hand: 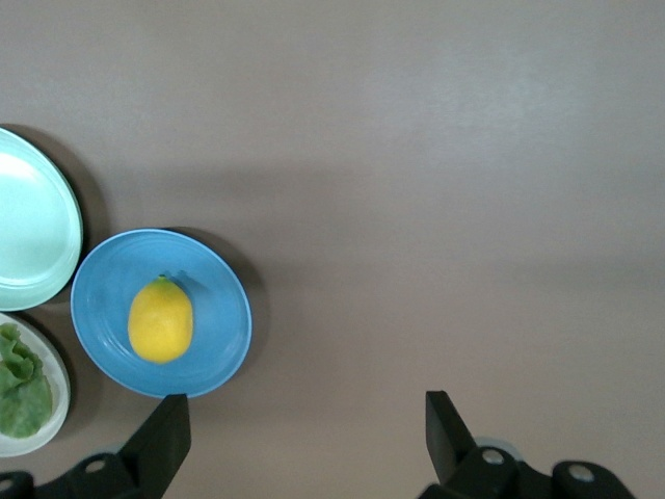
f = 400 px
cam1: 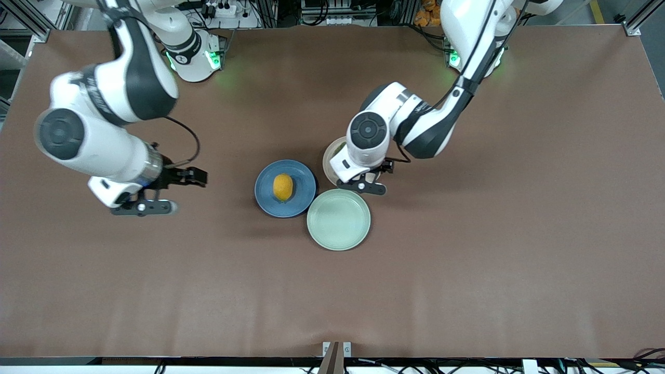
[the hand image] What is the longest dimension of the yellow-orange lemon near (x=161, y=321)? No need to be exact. 88 millimeters
